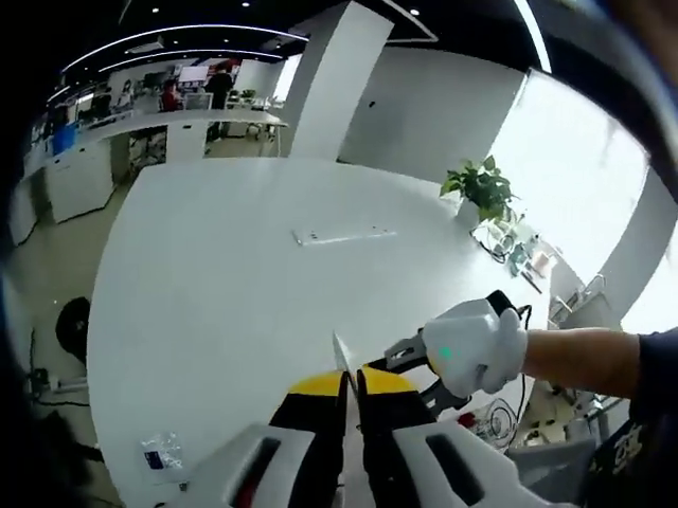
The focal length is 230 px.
- In this picture, how far from the camera is the table at <244, 286>, in centimetres? A rough figure will do.
- approx. 33 centimetres
- From this vantage point, how far off is the white strip at <343, 235>, in centimetres? A rough figure will do.
- approx. 54 centimetres
- depth of the point at <307, 133> relative to the potted plant at <482, 186>, how much more
I need it in centimetres. A rough figure will do.
- approx. 139 centimetres
- Distance of the point at <439, 90> from the lens, in centimetres? A rough figure will do.
- approx. 192 centimetres
- What is the distance between the camera and the point at <159, 277>, in centimetres? A rough figure will do.
- approx. 27 centimetres
- Which object has the greater depth, the point at <175, 254> or the point at <178, 200>?
- the point at <178, 200>
- The point at <224, 266> or the point at <333, 381>, farther from camera?
- the point at <224, 266>
